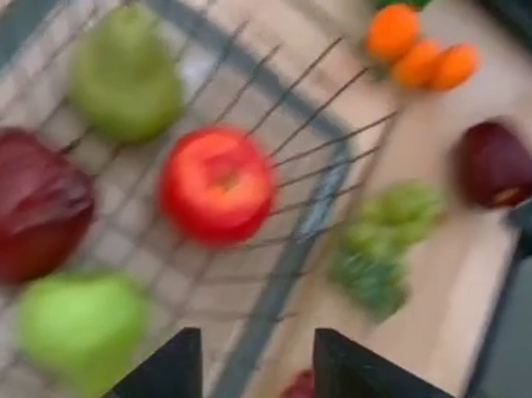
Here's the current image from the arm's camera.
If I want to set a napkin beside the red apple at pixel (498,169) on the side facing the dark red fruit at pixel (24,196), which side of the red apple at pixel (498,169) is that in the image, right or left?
left

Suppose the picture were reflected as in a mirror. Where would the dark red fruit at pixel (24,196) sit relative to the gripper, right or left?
right

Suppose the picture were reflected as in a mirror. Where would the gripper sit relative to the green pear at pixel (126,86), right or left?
left

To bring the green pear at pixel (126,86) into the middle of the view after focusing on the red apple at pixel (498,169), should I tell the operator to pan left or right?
left

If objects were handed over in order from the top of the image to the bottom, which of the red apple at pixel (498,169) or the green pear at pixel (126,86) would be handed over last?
the red apple

